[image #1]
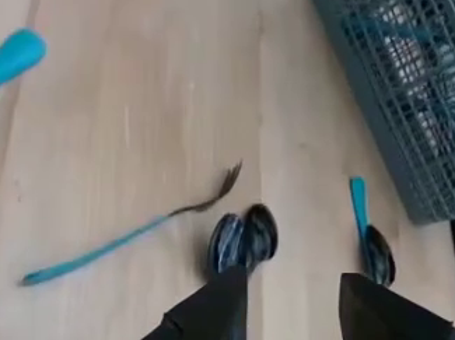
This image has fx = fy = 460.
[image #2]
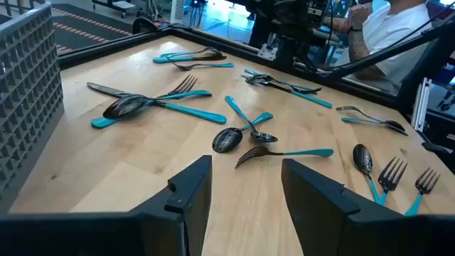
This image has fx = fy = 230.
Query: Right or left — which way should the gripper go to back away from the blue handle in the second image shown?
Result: left
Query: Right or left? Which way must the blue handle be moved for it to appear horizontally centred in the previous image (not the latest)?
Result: right
